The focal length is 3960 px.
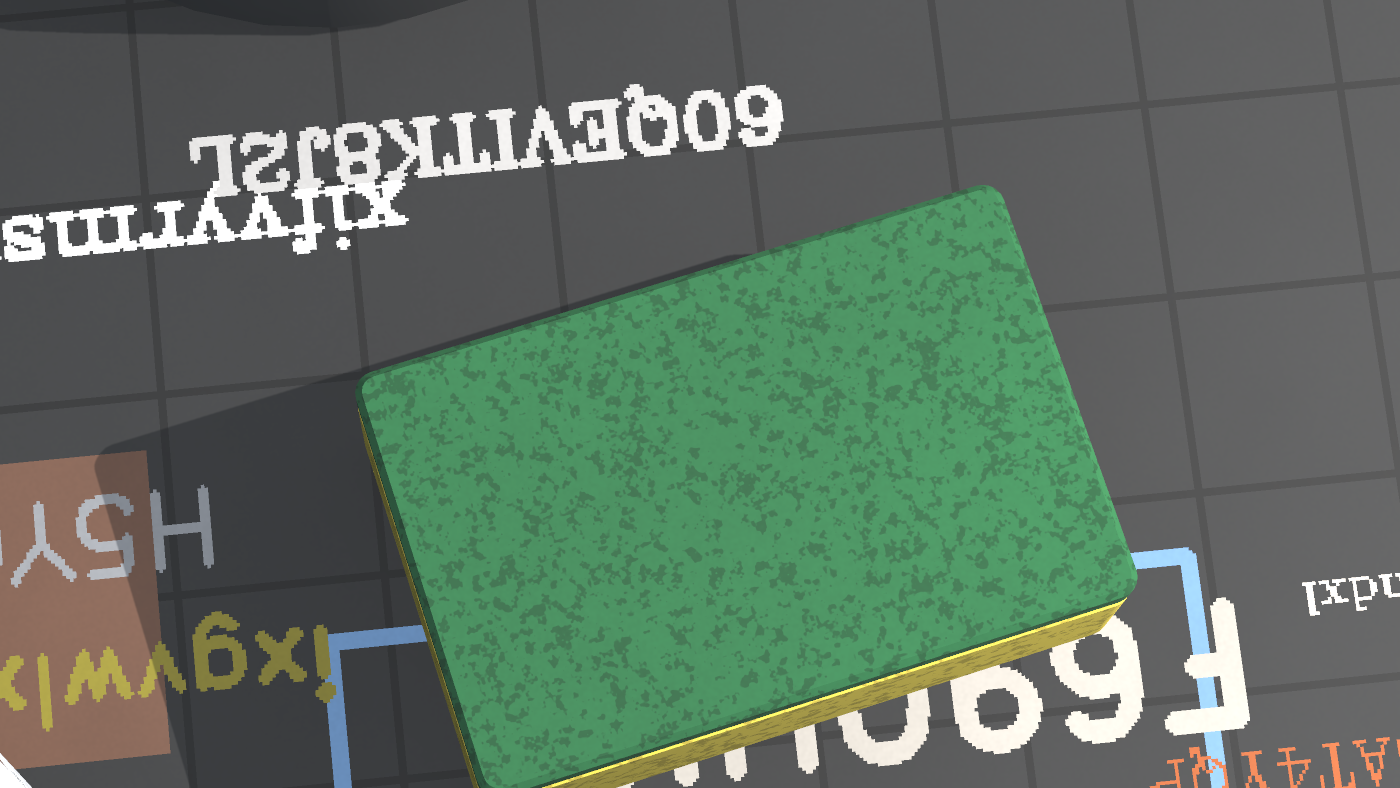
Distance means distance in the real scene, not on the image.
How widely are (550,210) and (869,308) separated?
0.062 metres

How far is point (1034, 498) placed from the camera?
1.857ft

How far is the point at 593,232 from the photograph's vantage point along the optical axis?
23.91 inches

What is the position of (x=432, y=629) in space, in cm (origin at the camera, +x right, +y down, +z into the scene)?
(-3.8, 3.3, 55.9)

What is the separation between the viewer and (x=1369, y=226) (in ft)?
2.009

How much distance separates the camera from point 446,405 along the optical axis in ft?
1.856

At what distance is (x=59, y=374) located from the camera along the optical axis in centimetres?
59.9

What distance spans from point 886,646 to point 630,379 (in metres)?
0.053

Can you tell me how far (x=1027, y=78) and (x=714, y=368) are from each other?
0.268 feet

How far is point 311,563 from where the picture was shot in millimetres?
594

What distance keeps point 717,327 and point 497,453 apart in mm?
37

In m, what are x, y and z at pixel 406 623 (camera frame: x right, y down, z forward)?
(-0.044, 0.034, 0.592)

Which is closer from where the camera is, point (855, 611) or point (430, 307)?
point (855, 611)

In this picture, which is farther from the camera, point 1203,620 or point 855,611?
point 1203,620

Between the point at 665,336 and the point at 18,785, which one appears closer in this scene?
the point at 18,785

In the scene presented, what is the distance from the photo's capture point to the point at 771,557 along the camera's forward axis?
0.563m

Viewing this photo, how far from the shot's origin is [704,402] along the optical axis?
0.567m

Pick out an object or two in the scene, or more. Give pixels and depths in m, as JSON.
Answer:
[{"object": "sponge", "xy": [745, 499], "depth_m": 0.564}]
